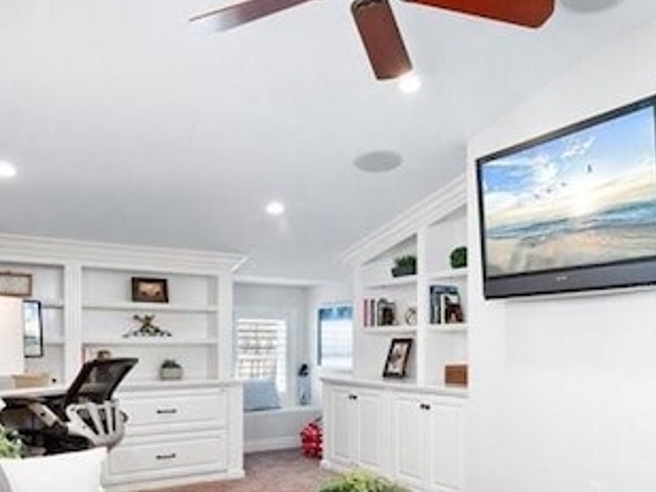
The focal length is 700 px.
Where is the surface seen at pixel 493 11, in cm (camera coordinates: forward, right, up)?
(228, 54, 74)

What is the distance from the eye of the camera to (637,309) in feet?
9.72

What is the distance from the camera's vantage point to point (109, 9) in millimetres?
3285

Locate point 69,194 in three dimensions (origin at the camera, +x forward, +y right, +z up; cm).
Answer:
(513, -166, 30)

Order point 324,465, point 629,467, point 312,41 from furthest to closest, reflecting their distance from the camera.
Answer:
point 324,465 → point 312,41 → point 629,467

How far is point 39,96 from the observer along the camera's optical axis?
13.0 feet

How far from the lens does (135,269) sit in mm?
6242

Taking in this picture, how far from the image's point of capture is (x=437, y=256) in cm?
523

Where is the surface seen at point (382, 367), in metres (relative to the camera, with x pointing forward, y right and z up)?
(5.98, 0.48, -1.06)

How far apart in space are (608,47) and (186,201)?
3.14 metres

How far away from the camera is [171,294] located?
21.5ft

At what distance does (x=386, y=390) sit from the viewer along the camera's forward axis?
515cm

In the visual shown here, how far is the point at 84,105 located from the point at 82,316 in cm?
253

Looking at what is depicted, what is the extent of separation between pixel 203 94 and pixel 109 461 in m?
2.98

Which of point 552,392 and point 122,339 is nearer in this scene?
point 552,392

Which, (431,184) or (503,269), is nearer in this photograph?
(503,269)

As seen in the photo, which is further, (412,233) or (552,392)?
(412,233)

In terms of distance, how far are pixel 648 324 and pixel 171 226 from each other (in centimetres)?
390

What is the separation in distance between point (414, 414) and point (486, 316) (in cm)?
115

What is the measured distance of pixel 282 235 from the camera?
20.1 ft

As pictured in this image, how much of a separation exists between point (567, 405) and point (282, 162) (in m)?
2.44

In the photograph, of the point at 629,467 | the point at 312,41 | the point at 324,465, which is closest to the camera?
the point at 629,467

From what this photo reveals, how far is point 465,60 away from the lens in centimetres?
355
